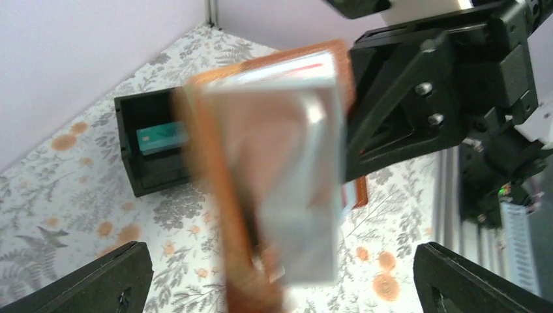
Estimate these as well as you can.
(1) Depth to pixel [134, 235], please. Answer in a sentence.
Solution: The camera depth at pixel [134, 235] is 0.428 m.
(2) Determine whether pixel [24, 170] is located at a distance greater than 0.21 m from the camera. True or false?
Solution: true
(3) Give me the depth of pixel [355, 96]. Answer in a sentence.
Solution: The estimated depth of pixel [355, 96] from the camera is 0.165 m.
(4) Which one's further back, pixel [297, 29] or pixel [383, 70]? Answer in a sentence.
Solution: Out of pixel [297, 29] and pixel [383, 70], the one further from the camera is pixel [297, 29].
(5) Distance of pixel [327, 67] relative to pixel [134, 235]? Answer in a sentence.
Solution: The actual distance between pixel [134, 235] and pixel [327, 67] is close to 0.410 m.
